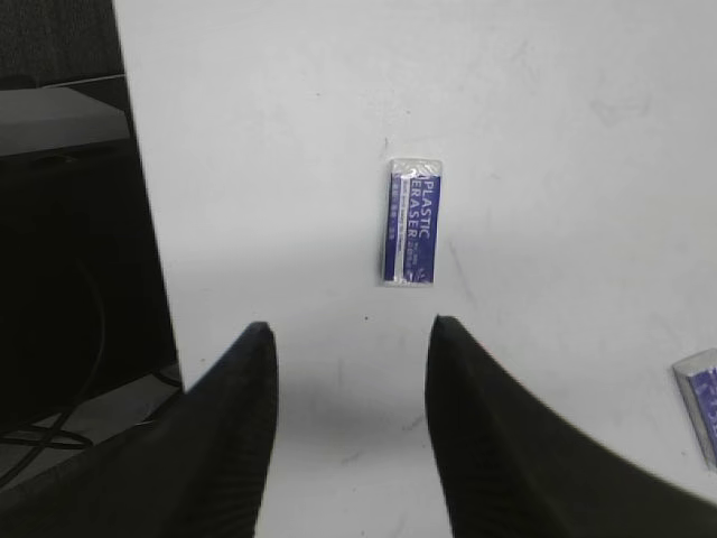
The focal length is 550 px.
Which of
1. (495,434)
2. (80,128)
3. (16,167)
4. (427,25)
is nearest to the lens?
(495,434)

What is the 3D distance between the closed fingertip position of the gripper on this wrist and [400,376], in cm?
10.7

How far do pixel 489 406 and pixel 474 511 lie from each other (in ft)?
0.057

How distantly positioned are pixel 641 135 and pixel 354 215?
11.5cm

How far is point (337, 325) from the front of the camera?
8.69 inches

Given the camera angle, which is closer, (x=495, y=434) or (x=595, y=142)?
(x=495, y=434)

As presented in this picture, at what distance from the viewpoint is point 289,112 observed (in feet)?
0.694

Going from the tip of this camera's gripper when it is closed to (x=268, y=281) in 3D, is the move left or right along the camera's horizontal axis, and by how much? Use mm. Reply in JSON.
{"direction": "left", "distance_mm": 36}

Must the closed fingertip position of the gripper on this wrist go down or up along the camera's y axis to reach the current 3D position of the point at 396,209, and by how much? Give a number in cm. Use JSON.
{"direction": "up", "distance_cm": 4.0}

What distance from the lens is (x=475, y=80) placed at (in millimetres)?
211

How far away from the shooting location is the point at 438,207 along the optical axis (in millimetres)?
207

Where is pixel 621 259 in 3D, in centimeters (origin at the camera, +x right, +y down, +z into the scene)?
(10.3, 0.4, 21.9)

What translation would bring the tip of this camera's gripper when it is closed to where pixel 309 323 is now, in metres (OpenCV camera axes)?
(-0.019, 0.005, 0.099)

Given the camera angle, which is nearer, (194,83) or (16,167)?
(194,83)

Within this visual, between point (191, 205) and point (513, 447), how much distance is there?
17.2 cm

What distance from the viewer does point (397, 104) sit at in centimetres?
21.1

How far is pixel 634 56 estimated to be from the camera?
21.1cm

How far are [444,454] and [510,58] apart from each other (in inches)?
6.20

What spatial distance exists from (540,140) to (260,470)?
0.539 feet

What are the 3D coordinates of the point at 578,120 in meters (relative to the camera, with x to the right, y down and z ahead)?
(0.084, -0.049, 0.213)

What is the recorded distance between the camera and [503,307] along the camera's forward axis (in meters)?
0.220

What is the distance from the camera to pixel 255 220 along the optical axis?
21.6 centimetres

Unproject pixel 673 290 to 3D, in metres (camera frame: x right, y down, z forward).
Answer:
(0.125, 0.017, 0.221)

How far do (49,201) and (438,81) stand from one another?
0.441 m

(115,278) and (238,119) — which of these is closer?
(238,119)

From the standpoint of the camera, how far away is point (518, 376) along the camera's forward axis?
22.4cm

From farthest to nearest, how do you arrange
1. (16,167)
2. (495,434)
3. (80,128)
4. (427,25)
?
1. (80,128)
2. (16,167)
3. (427,25)
4. (495,434)
